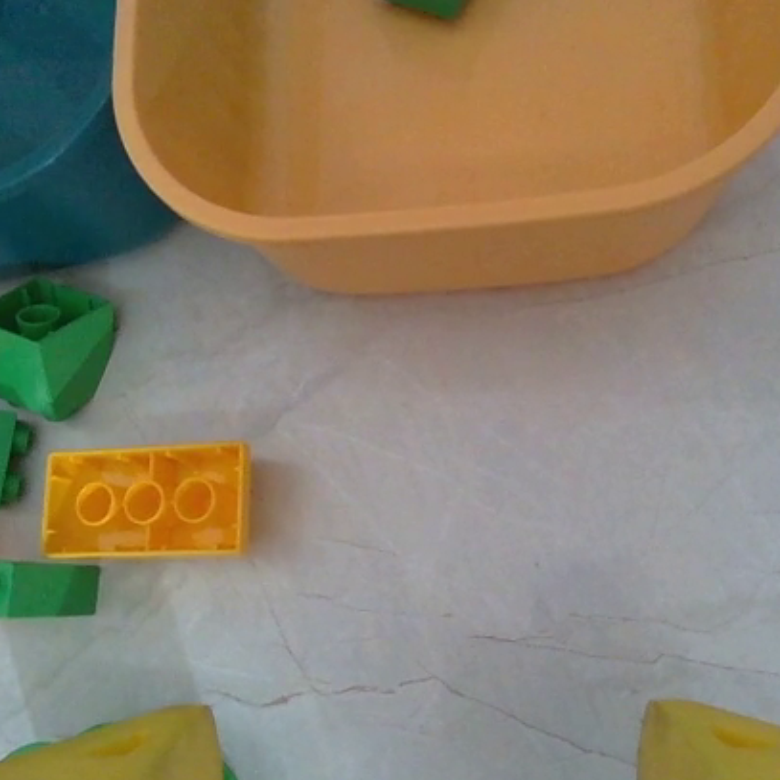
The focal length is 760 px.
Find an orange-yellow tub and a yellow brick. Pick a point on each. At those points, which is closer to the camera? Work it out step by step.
Orange-yellow tub: at (480, 209), depth ≈ 15.8 cm
Yellow brick: at (148, 499), depth ≈ 21.8 cm
Depths: 15.8 < 21.8
Answer: orange-yellow tub
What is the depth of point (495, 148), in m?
0.23
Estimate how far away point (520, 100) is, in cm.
23.2
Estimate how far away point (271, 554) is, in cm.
22.7
